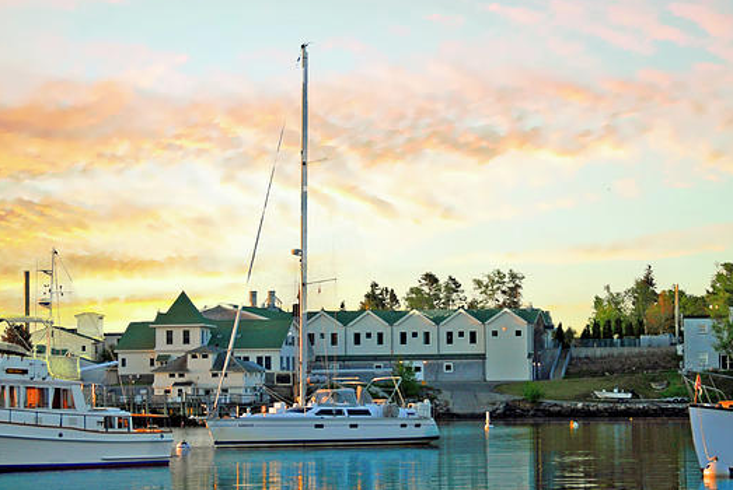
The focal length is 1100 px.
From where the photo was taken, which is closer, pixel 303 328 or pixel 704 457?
pixel 704 457

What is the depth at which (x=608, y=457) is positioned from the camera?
4285cm

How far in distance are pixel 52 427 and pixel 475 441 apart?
23819 millimetres

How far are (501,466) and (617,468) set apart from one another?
4.09 m

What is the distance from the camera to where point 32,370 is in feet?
134

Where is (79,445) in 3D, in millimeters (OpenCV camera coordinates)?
(-10689, 7510, 41235)

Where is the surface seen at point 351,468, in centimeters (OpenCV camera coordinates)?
(-57, 841, 4110)

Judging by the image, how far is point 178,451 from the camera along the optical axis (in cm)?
5158

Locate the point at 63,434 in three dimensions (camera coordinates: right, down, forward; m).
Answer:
(-11.12, 7.00, 40.73)

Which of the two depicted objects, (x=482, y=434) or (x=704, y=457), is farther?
(x=482, y=434)

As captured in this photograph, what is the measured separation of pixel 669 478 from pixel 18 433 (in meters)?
22.7

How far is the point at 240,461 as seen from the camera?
150ft

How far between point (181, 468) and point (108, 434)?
120 inches

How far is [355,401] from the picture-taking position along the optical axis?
186 feet

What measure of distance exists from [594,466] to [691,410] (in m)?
6.03

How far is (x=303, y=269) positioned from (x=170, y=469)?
1680 cm

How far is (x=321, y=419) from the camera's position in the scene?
53.2 meters

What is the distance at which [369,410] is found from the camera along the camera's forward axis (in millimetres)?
54741

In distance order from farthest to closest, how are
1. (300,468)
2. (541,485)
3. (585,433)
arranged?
(585,433), (300,468), (541,485)

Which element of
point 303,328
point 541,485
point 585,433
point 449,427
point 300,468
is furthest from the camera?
point 449,427

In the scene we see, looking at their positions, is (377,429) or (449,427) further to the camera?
(449,427)

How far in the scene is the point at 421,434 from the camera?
2158 inches

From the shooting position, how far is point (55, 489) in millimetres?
33769
